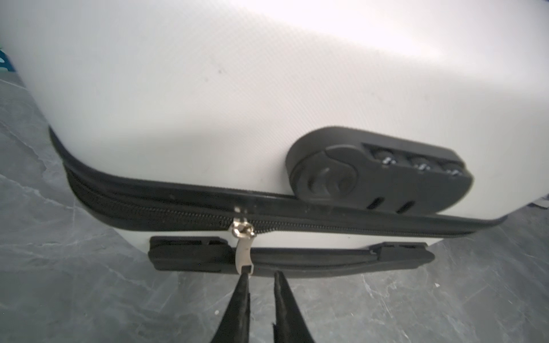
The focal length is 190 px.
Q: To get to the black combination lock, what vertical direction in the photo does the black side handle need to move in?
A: up
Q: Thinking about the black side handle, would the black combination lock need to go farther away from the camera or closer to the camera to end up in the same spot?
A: farther
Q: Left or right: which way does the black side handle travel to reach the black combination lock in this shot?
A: right
